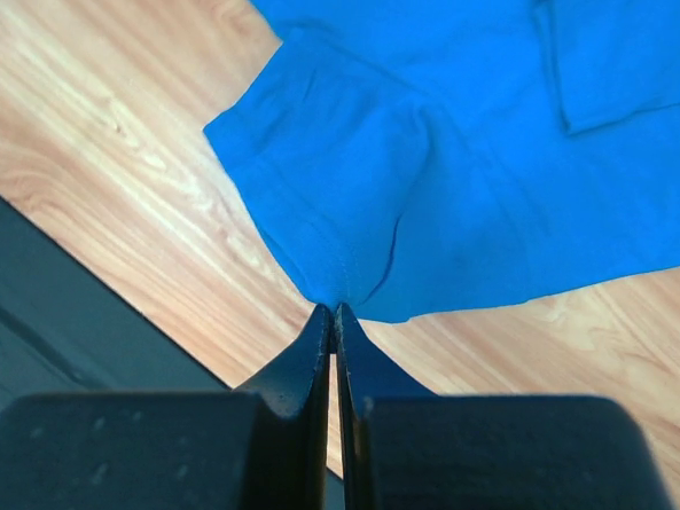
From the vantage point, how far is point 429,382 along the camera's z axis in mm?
273

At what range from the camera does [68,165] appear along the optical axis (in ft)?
0.871

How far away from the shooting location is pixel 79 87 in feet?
0.848

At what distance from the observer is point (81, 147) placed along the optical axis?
0.264 meters

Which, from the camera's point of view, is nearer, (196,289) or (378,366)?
(378,366)

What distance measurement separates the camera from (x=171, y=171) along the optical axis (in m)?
0.263

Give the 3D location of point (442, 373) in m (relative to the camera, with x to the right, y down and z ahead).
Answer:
(0.062, 0.072, 0.272)

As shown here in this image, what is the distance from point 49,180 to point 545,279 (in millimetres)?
301

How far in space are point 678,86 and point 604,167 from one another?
0.055 meters

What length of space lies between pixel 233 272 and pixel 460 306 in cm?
13.6

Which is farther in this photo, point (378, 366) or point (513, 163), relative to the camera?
point (513, 163)

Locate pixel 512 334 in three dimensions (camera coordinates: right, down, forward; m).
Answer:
(0.103, 0.047, 0.266)

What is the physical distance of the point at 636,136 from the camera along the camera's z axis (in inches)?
9.62

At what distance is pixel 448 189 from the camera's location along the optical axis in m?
0.250

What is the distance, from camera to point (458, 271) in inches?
9.91

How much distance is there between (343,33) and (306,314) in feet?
0.532

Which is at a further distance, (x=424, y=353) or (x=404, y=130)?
(x=424, y=353)

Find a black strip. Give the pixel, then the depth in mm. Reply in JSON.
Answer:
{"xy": [78, 313], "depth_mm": 275}
